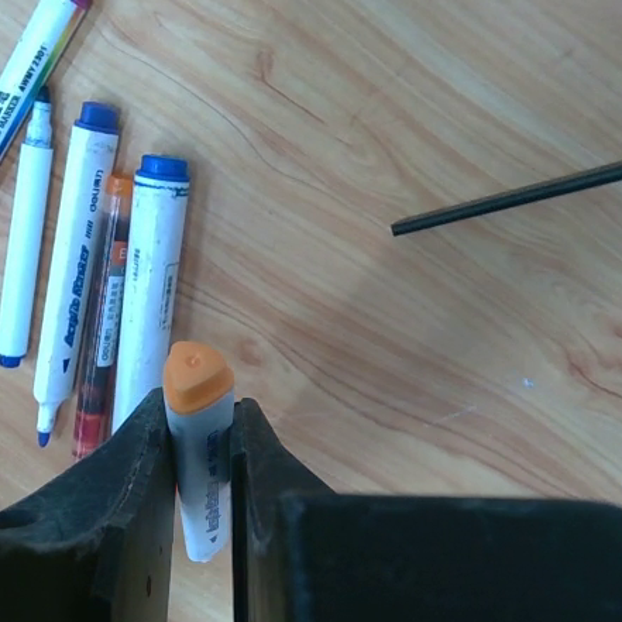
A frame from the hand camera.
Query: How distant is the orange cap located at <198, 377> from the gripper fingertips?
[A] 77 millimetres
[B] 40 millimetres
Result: B
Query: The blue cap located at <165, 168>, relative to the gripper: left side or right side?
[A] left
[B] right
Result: A
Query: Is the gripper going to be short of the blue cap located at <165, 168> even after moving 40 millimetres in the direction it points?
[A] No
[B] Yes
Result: B
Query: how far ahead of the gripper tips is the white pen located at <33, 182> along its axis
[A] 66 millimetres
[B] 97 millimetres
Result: A
